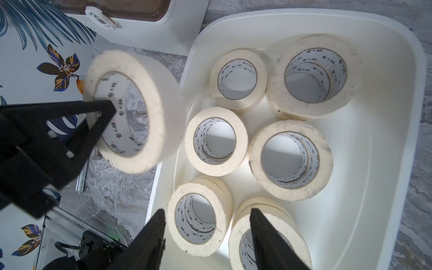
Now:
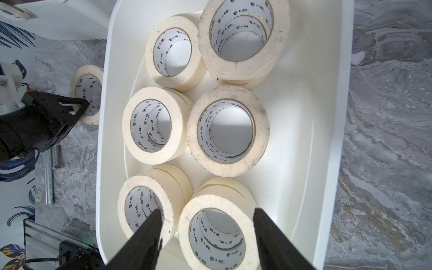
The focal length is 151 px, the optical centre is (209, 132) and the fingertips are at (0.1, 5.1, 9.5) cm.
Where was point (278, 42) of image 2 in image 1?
[349, 95]
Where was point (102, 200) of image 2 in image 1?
[155, 199]
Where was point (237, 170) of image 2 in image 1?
[297, 196]
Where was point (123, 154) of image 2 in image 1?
[176, 160]
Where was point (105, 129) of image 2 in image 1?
[166, 135]
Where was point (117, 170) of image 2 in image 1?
[169, 174]
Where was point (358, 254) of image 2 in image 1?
out of view
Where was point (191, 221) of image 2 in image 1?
[243, 235]
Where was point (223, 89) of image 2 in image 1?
[292, 123]
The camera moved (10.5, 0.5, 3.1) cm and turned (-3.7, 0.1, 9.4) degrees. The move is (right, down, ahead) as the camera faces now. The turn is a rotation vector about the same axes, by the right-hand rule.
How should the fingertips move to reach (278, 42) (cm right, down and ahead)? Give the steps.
Match in image 1: (349, 95)
Lens distortion: small
Without the rotation = (349, 95) rotated by (3.7, -0.1, -9.4) degrees = (343, 62)
Disparity in x = 343 - 278 = 65 px
Pixels from centre = 343 - 209 = 134 px
Depth = (focal length * move right - pixels from centre * move ahead) / disparity = (151 * 10.5 - 134 * 3.1) / 65 = (1585.5 - 415.4) / 65 = 1170.1 / 65 = 18.0 cm
Right of the camera ~ 8.3 cm
Down from the camera ~ -10.0 cm
Offset = (right, down, depth) - fingertips = (8.3, -10.0, 18.0) - (0.1, 5.1, 9.5) = (8.2, -15.1, 8.5) cm
Would the fingertips close on that exact spot? no
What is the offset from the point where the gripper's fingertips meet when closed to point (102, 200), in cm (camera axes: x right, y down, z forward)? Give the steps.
Match in image 1: (155, 199)
Lens distortion: small
Without the rotation = (155, 199) rotated by (3.7, -0.1, -9.4) degrees = (167, 195)
Disparity in x = 167 - 102 = 65 px
Pixels from centre = 167 - 209 = -42 px
Depth = (focal length * move right - pixels from centre * move ahead) / disparity = (151 * 10.5 - (-42) * 3.1) / 65 = (1585.5 - (-130.2)) / 65 = 1715.7 / 65 = 26.4 cm
Right of the camera ~ -18.6 cm
Down from the camera ~ 11.1 cm
Offset = (right, down, depth) - fingertips = (-18.6, 11.1, 26.4) - (0.1, 5.1, 9.5) = (-18.7, 6.0, 16.9) cm
Would the fingertips close on that exact spot? no
